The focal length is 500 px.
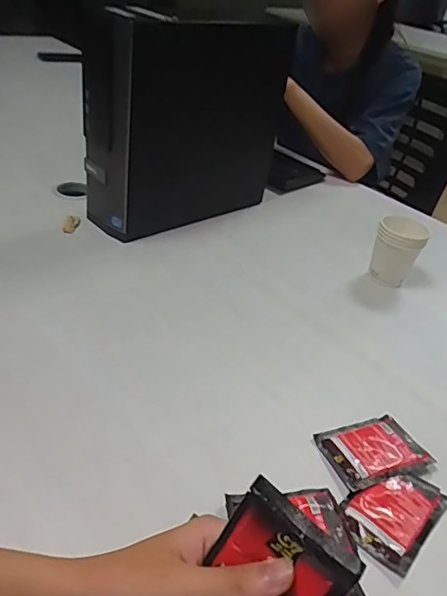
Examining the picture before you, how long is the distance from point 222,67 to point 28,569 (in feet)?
2.20

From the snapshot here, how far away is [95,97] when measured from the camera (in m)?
0.63

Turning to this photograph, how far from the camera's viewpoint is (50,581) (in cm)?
27.5

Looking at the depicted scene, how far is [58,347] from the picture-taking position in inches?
21.57

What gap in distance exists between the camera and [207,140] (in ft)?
2.60

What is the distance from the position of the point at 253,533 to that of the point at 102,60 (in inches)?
21.68

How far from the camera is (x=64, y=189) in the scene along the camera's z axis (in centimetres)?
83.2

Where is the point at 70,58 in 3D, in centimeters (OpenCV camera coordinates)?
(-45.5, -71.2, 147.6)

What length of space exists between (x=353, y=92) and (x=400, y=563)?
1024mm

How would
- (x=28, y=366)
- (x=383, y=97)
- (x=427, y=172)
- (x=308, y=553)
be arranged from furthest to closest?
1. (x=427, y=172)
2. (x=383, y=97)
3. (x=28, y=366)
4. (x=308, y=553)

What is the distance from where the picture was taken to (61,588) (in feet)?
0.89

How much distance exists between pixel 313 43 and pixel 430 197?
509mm

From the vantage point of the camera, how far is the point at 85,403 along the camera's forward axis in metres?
0.55

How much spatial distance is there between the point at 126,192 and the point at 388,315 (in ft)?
1.33

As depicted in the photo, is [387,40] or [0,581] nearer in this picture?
[0,581]

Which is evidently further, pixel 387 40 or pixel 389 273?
pixel 387 40

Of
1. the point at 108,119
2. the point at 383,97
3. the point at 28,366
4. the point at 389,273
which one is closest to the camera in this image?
the point at 28,366

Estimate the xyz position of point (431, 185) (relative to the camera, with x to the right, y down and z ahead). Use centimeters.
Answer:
(55.3, -29.8, 134.7)

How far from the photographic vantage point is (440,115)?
131.4 centimetres

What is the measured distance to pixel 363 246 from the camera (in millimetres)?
791

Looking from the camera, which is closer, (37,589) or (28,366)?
(37,589)

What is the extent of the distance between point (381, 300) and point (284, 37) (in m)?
0.40

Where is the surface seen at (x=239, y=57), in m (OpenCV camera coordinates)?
(0.023, -0.350, 0.730)
